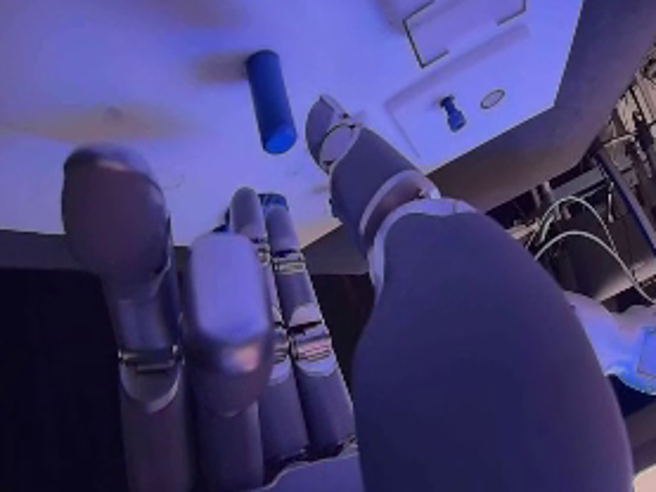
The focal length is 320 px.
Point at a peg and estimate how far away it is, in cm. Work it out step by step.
Position in the image: (268, 100)
Edges: (258, 53), (282, 152)
Size in pixels = √((282 - 258)² + (152 - 53)²) = 102 px
True size ≈ 4.3 cm
Distance = focal length × true size / size in pixels = 320 × 4.3 / 102 = 13.5 cm
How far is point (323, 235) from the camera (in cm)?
44.1
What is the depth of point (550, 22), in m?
0.183
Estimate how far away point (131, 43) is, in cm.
9.9
